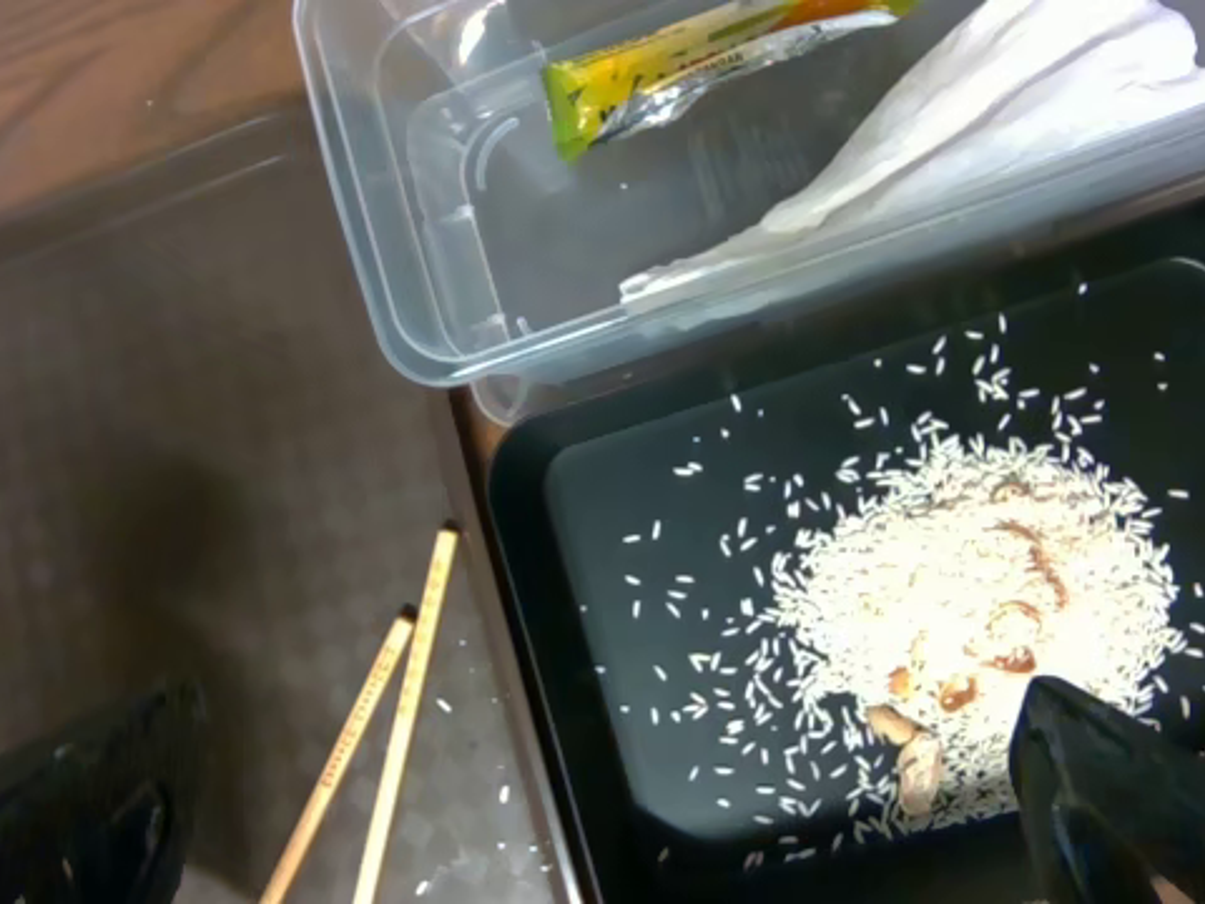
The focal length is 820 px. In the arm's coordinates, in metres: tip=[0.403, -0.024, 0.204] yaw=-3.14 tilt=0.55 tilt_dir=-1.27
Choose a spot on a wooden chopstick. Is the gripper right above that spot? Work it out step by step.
Wooden chopstick: pixel (443, 556)
Spot straight below the gripper: (703, 596)
Gap right in the image ≈ -0.101 m
Gap up in the image ≈ 0.013 m
Image right, in the arm's axes = (cos(yaw), sin(yaw)) = (cos(-3.14), sin(-3.14)) = (-1.000, -0.002)
Image up, in the arm's axes = (-sin(yaw), cos(yaw)) = (0.002, -1.000)
Move = gap right × image right + gap up × image up = -0.101 × (-1.000, -0.002) + 0.013 × (0.002, -1.000) = (0.101, -0.013) m
New position = tip + move = (0.403, -0.024) + (0.101, -0.013) = (0.504, -0.037) m
Length of the move = √(0.101² + (-0.013)²) = 0.102 m
Lined up (within 0.02 m)? 0.102 ≥ 0.02, so no
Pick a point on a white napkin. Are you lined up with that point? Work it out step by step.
White napkin: pixel (1050, 74)
Spot straight below the gripper: (703, 596)
Gap right in the image ≈ 0.120 m
Gap up in the image ≈ 0.179 m
Image right, in the arm's axes = (cos(yaw), sin(yaw)) = (cos(-3.14), sin(-3.14)) = (-1.000, -0.002)
Image up, in the arm's axes = (-sin(yaw), cos(yaw)) = (0.002, -1.000)
Move = gap right × image right + gap up × image up = 0.120 × (-1.000, -0.002) + 0.179 × (0.002, -1.000) = (-0.120, -0.179) m
New position = tip + move = (0.403, -0.024) + (-0.120, -0.179) = (0.283, -0.203) m
Length of the move = √((-0.120)² + (-0.179)²) = 0.216 m
Lined up (within 0.02 m)? 0.216 ≥ 0.02, so no
